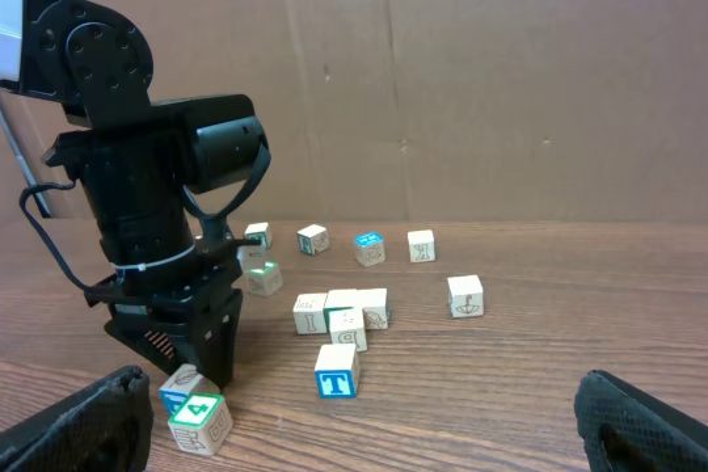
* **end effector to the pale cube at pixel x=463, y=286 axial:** 28.6 centimeters
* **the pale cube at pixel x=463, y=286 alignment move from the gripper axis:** 8.6 centimeters right and 14.7 centimeters down
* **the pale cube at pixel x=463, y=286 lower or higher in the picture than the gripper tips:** higher
